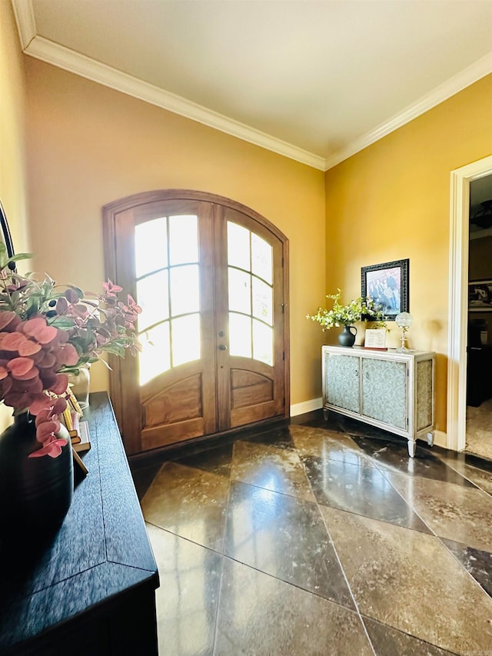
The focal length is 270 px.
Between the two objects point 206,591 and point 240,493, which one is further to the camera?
point 240,493

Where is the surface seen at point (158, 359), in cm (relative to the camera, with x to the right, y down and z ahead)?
(-76, 27, 235)

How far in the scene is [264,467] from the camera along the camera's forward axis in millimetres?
2162

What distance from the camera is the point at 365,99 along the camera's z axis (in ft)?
7.85

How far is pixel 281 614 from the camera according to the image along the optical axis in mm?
1090

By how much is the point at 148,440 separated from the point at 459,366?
2.70m

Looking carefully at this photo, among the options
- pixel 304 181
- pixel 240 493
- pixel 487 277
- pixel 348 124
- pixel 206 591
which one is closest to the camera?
pixel 206 591

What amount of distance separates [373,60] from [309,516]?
320 cm

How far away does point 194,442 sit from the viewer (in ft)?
8.23

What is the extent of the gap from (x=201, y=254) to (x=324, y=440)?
2109mm

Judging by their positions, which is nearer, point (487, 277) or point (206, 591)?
point (206, 591)

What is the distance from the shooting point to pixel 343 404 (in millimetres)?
2824

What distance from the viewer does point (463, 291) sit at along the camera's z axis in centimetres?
226

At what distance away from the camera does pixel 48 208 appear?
1.93 metres

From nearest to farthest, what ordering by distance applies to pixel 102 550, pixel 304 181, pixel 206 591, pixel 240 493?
pixel 102 550, pixel 206 591, pixel 240 493, pixel 304 181

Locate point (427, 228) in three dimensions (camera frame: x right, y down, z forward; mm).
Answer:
(1653, -908, 2455)

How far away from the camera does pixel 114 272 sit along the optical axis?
7.00ft

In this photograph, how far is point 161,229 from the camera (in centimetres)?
233

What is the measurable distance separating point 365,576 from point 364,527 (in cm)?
31

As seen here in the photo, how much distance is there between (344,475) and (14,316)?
7.26 feet

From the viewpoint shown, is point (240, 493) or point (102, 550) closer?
point (102, 550)

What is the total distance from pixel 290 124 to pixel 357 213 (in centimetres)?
114

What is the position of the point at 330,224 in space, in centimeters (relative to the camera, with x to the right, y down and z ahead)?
(104, -128, 334)
